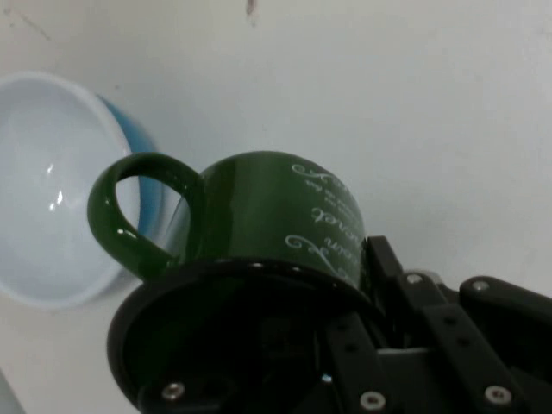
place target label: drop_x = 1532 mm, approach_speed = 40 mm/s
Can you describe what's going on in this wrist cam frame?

A dark gripper at the bottom right is at a green mug with white script lettering, which is tipped on its side with its dark-rimmed opening toward the bottom of the frame. A bowl with a white inside and blue outside is at the left edge. The surface underneath is whitish with a few stains near the top.

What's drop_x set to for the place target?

1532 mm

If you stretched a string from the spot at (x=493, y=82) straight to the bowl located at (x=52, y=190), how long would it be (m)? Digits only.

0.299

depth from camera for the spot at (x=14, y=320)
[m] Digits only.

0.422

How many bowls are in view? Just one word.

One

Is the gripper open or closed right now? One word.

Closed

depth from camera for the bowl located at (x=52, y=190)
[m] Digits only.

0.376

Quick one: the spot at (x=191, y=89) or the spot at (x=60, y=348), which is farther out from the camera?

spot at (x=60, y=348)

